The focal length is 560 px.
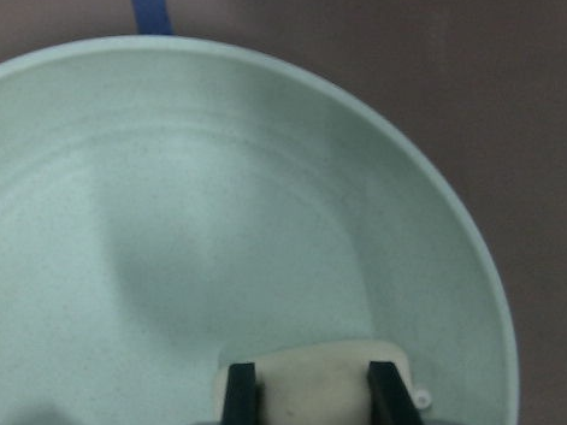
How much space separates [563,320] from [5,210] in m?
0.177

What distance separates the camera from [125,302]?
171mm

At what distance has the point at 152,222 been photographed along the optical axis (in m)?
0.168

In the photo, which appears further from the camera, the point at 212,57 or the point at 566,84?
the point at 566,84

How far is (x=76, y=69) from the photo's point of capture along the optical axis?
143 mm

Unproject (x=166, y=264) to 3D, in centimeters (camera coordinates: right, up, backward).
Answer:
(-3.6, -1.6, -17.0)

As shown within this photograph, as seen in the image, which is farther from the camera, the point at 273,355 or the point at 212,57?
the point at 273,355

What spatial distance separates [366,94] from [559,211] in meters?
0.071

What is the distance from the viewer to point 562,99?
17.1 centimetres

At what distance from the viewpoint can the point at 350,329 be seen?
0.575ft

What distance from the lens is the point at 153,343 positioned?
0.174 m

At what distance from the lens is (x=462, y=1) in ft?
0.545

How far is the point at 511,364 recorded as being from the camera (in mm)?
155

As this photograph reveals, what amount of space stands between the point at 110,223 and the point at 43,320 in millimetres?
37

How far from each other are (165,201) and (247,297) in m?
0.039

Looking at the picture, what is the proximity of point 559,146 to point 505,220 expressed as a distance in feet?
0.092

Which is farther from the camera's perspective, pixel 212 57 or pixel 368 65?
pixel 368 65

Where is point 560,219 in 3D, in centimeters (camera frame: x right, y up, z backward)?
(8.7, -0.2, -17.7)

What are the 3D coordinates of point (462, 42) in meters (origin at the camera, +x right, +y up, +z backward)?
(0.054, 0.051, -0.168)

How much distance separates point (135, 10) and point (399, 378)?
0.420ft

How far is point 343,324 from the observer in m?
0.175
